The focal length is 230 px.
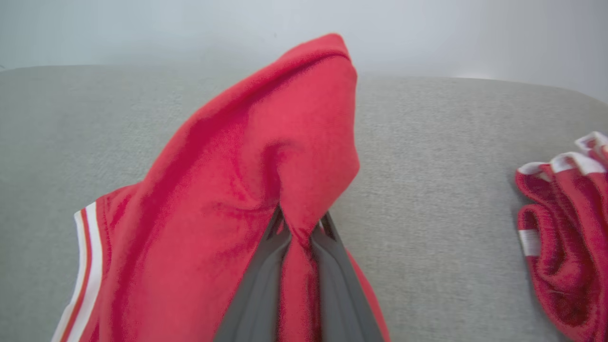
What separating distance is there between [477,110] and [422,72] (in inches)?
13.65

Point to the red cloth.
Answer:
(247,180)

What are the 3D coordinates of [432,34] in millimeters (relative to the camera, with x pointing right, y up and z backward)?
(260, 270, -459)

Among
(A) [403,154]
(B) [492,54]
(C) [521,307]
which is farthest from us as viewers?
(B) [492,54]

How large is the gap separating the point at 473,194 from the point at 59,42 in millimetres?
1075

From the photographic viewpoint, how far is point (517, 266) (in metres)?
0.166

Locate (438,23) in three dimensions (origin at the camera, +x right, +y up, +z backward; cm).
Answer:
(26.0, 28.1, -43.9)

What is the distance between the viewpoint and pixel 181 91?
0.289 metres

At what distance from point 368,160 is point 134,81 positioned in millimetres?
327

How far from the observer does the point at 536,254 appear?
164 mm

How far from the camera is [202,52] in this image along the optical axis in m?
0.599

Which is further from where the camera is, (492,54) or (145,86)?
(492,54)

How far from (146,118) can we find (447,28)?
0.538 m

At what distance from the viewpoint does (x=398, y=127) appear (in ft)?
0.772

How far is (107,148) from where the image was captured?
24.4cm

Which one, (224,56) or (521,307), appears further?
(224,56)

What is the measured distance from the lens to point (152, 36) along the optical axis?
0.582 metres

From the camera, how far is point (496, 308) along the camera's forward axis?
15.4 centimetres
